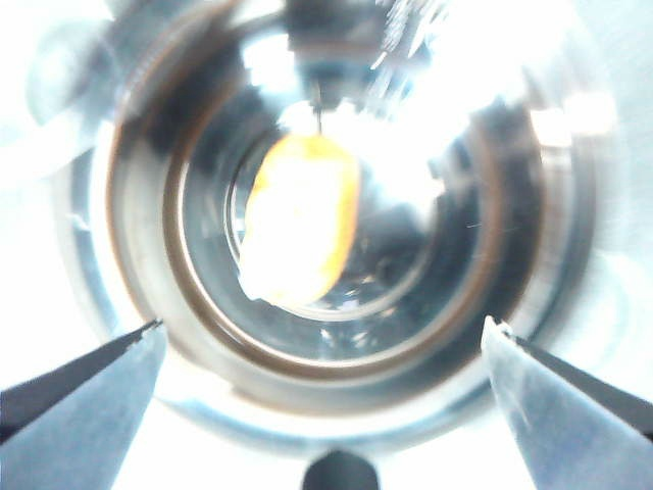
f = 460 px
Prompt: ok so the point at (x=59, y=400) and the point at (x=453, y=182), which one is further away from the camera in this shot
Response: the point at (x=453, y=182)

Prompt: Tell me how far it is between the point at (x=395, y=159) and the point at (x=59, y=400). I need it in cm. Write numbers in words.
Response: twenty-three centimetres

Prompt: How far off is the point at (x=249, y=161) from whoever took this picture? I need it in cm. Write numbers in words.
Response: twenty-seven centimetres

